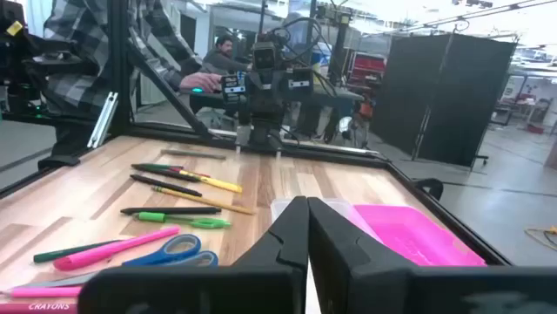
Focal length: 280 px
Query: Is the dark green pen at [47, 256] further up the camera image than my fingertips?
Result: No.
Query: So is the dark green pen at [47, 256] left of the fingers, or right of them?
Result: Left.
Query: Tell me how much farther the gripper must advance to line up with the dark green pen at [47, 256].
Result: Roughly 15.4 centimeters.
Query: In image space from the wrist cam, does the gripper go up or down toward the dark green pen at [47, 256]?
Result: Down.
